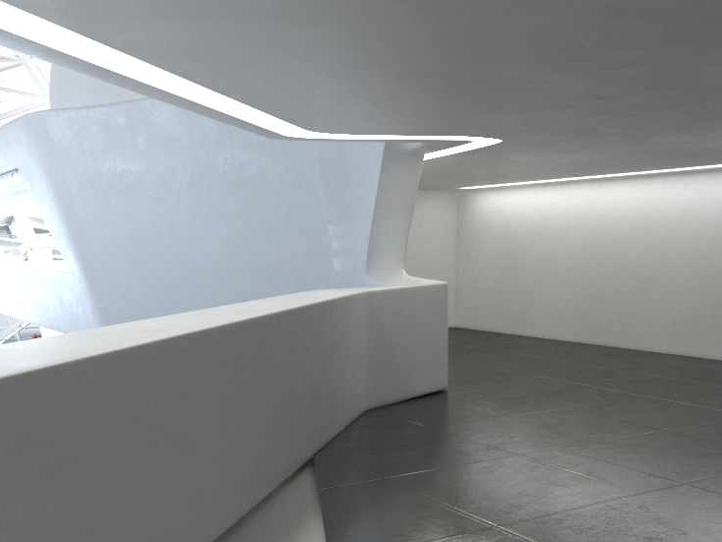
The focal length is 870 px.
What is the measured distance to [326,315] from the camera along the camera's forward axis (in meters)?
10.2

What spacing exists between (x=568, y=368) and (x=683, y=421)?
16.4ft

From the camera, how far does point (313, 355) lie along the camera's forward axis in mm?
9684

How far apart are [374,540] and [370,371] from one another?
5.48 m

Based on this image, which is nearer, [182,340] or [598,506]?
[182,340]

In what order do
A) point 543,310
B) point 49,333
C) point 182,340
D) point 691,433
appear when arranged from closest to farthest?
point 182,340
point 691,433
point 543,310
point 49,333

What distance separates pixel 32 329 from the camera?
157 ft

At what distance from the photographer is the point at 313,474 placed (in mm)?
9307

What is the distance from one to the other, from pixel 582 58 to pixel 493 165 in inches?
384

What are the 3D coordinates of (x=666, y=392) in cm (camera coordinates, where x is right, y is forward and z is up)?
(478, 1346, -191)

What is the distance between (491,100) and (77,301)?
16.8 meters

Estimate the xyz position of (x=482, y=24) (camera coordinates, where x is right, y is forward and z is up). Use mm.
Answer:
(843, 5963, 1716)

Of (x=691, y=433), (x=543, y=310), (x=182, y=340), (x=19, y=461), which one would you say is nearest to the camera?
(x=19, y=461)

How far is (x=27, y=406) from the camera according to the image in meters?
4.59

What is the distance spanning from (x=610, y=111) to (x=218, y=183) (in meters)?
11.2

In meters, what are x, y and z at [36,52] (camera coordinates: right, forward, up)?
(-2.43, 6.66, 1.64)

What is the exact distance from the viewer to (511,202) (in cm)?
2248

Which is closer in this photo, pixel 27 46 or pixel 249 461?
pixel 27 46

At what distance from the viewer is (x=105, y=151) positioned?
70.7 ft

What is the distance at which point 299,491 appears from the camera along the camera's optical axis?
8.69 metres

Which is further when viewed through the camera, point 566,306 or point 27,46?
point 566,306

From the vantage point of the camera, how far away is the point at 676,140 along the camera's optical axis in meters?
12.6

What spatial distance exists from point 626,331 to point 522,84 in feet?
40.2
